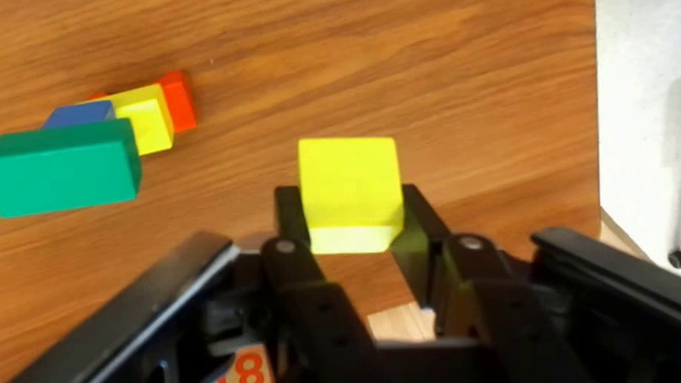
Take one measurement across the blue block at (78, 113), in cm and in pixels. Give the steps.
Physical size: about 3.1 cm
Edge pixels: (47, 119), (114, 108)
Apparent size = sqrt((114 - 47)^2 + (119 - 108)^2) = 68 px
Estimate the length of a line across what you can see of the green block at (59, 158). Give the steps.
Physical size: about 3.6 cm
Edge pixels: (55, 128), (66, 209)
Apparent size = sqrt((66 - 55)^2 + (209 - 128)^2) = 82 px
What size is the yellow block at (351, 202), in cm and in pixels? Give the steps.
Physical size: about 3.6 cm
Edge pixels: (350, 137), (353, 253)
Apparent size = sqrt((353 - 350)^2 + (253 - 137)^2) = 116 px
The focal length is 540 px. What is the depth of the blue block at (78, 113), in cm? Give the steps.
Distance from the camera = focal length * physical size / apparent size = 540 * 3.1 / 68 = 24.6 cm
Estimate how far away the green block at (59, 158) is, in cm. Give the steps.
Distance from the camera = focal length * physical size / apparent size = 540 * 3.6 / 82 = 23.7 cm
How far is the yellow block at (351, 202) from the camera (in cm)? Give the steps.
Distance from the camera = focal length * physical size / apparent size = 540 * 3.6 / 116 = 16.8 cm
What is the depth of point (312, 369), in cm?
8.2
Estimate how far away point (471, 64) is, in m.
0.342
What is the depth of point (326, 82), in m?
0.338
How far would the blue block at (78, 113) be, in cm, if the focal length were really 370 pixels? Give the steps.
Distance from the camera = focal length * physical size / apparent size = 370 * 3.1 / 68 = 16.9 cm
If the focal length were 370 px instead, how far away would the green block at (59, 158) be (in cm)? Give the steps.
Distance from the camera = focal length * physical size / apparent size = 370 * 3.6 / 82 = 16.2 cm
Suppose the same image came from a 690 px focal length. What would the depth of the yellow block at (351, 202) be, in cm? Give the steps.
Distance from the camera = focal length * physical size / apparent size = 690 * 3.6 / 116 = 21.4 cm
